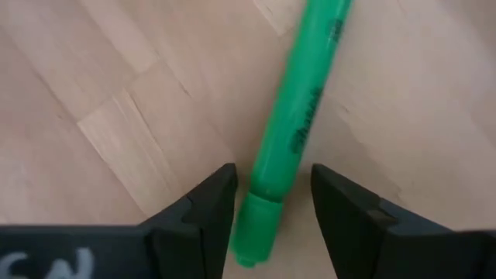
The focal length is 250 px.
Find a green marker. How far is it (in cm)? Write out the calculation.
Location: (274, 191)
Edge pixels: (268, 124), (307, 136)
Size in the image = sqrt((307 - 268)^2 + (136 - 124)^2) = 41 px
True size ≈ 1.5 cm
Distance from the camera = focal length * true size / size in the image = 250 * 1.5 / 41 = 9.1 cm
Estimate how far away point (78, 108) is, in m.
0.11
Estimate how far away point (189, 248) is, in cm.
5.3
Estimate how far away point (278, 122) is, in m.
0.09
